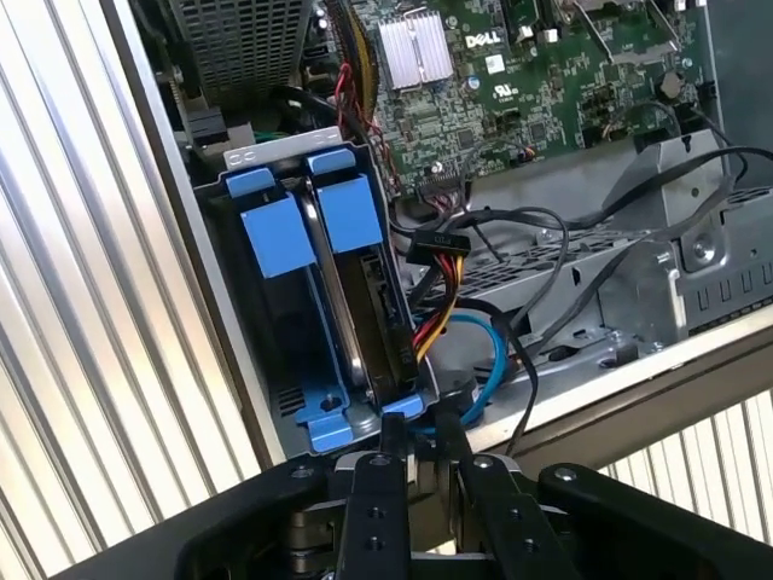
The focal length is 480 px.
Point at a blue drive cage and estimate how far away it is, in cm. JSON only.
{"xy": [296, 224], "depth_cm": 18.0}
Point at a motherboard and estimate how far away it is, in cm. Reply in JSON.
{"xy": [489, 79], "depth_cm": 33.6}
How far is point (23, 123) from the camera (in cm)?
29.0
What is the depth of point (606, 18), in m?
0.354
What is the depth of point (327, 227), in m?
0.183
